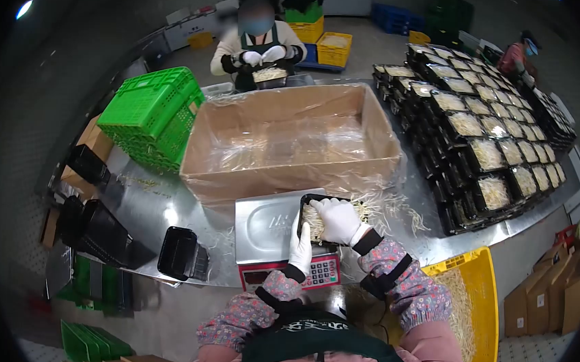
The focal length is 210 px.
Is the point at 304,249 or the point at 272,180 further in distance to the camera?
the point at 272,180

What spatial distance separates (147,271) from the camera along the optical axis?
658 millimetres

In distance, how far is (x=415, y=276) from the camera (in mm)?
313

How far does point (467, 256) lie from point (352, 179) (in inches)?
20.58

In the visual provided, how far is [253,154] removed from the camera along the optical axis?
2.881ft

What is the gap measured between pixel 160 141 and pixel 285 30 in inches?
35.72

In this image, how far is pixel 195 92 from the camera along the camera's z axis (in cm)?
78.1

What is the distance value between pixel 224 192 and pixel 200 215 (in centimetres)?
16.7

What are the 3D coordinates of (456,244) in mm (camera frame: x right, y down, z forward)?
(627, 242, 581)

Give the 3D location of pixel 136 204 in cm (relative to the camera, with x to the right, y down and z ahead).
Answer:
(-74.5, 11.5, 81.8)

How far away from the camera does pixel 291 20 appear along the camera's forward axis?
204.6cm

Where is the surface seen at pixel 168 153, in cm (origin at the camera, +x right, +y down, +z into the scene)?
(-50.3, -11.4, 76.3)

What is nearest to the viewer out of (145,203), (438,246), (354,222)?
(354,222)

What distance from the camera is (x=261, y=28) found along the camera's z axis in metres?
0.88

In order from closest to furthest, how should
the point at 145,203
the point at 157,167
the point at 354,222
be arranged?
1. the point at 354,222
2. the point at 145,203
3. the point at 157,167

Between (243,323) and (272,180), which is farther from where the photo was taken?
(272,180)

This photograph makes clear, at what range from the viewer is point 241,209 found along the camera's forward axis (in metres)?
0.65

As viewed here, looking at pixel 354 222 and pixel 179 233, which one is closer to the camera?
pixel 354 222

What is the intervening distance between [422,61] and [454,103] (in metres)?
0.42

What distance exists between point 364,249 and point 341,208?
0.346 ft

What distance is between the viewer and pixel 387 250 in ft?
1.19

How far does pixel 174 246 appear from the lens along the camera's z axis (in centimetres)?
65.0

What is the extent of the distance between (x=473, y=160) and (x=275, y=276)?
2.116ft
